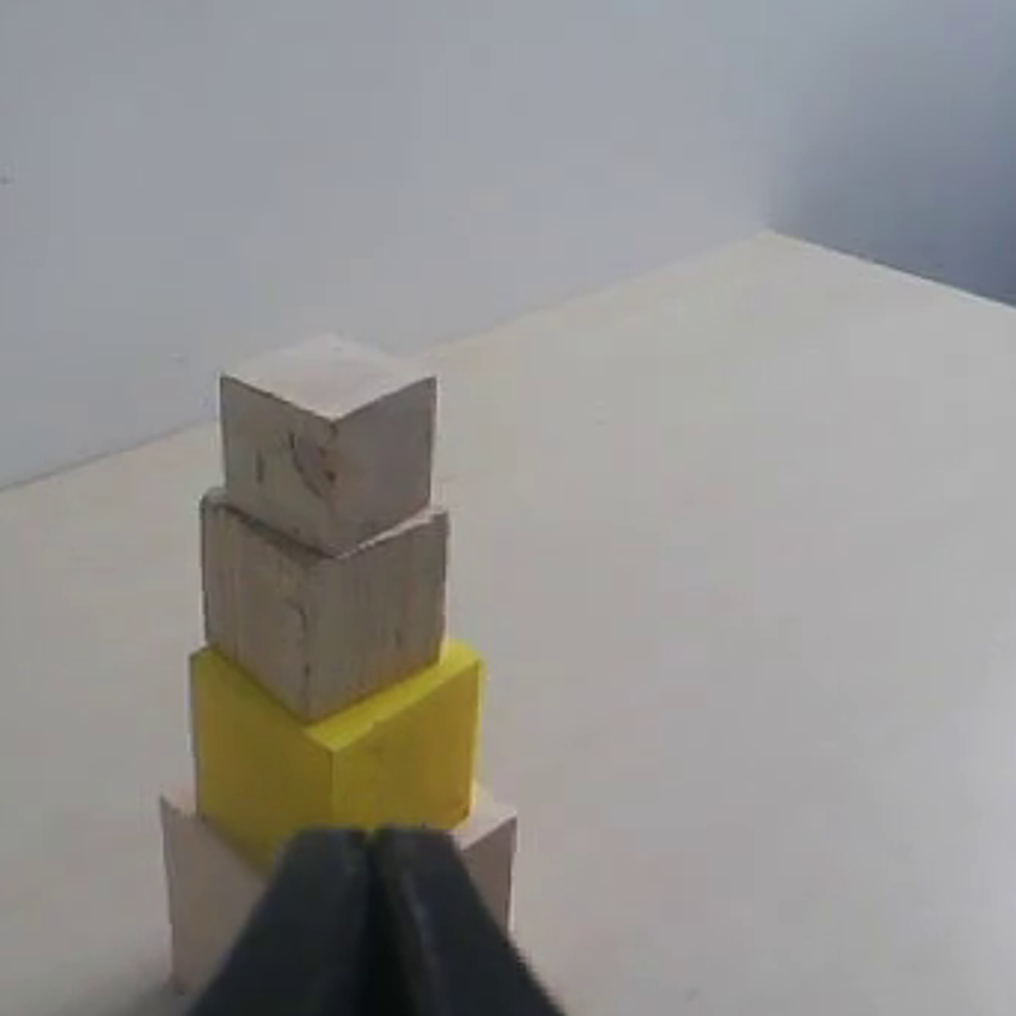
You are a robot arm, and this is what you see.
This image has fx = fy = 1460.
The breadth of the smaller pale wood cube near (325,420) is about 0.054 m.
